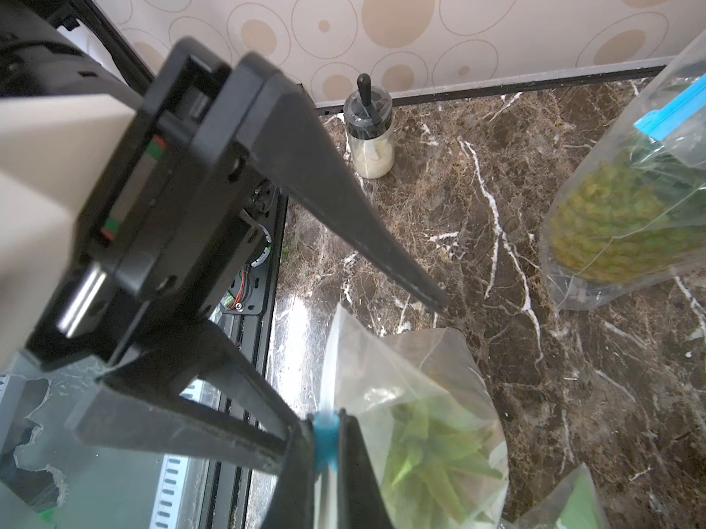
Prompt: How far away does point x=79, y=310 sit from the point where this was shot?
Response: 8.4 cm

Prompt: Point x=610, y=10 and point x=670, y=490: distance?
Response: 56.1 cm

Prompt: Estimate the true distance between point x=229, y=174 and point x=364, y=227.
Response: 4.2 cm

